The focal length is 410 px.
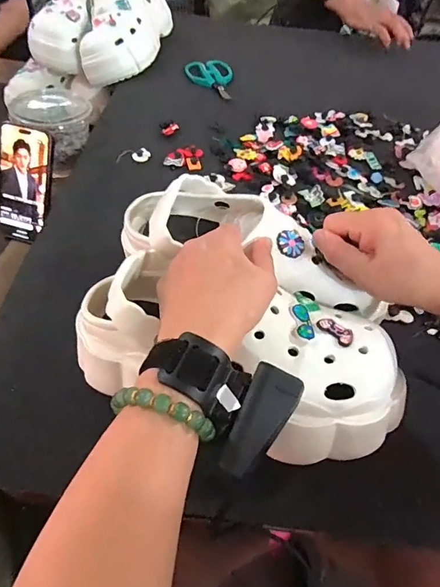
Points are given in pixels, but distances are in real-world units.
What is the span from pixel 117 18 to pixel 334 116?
1.310 ft

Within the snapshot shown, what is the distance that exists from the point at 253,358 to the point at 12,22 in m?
1.226

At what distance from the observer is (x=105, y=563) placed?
205 millimetres

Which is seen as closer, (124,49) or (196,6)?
(124,49)

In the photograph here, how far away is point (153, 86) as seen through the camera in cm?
70.5

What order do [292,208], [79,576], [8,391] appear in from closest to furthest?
1. [79,576]
2. [8,391]
3. [292,208]

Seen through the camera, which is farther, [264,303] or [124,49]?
[124,49]

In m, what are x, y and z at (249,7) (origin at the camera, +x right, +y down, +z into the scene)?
(0.125, -1.191, 1.694)

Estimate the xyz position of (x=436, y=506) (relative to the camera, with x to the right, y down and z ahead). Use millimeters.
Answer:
(196, 193, 384)

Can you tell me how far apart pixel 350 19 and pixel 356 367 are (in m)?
0.798

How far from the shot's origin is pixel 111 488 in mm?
216

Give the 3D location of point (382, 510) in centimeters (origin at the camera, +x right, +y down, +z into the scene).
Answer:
(19.6, 26.2, 51.3)

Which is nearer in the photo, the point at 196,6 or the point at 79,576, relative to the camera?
the point at 79,576

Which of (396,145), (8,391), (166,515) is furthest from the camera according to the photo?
(396,145)

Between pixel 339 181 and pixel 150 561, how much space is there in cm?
50.6

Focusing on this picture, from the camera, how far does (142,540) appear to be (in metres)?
0.218

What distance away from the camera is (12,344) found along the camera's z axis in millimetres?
418

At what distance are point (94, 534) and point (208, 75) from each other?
72.4cm

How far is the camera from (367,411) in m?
0.300

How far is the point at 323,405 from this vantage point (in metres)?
0.295

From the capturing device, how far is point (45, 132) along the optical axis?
0.544m

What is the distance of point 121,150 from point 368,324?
428 millimetres

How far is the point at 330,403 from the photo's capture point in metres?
0.296
